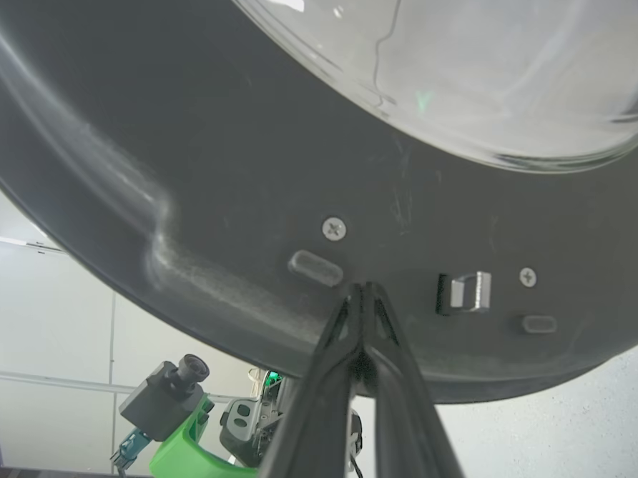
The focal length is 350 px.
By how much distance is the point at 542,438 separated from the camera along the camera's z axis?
1.642 ft

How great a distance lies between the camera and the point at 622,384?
0.42m

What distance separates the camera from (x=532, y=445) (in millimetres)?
512

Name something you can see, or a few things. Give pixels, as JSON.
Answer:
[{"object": "metal latch catch", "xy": [470, 291]}]

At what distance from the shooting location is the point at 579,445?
1.466ft

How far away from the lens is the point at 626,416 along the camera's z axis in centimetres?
40.2

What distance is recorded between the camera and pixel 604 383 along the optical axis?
1.450 feet
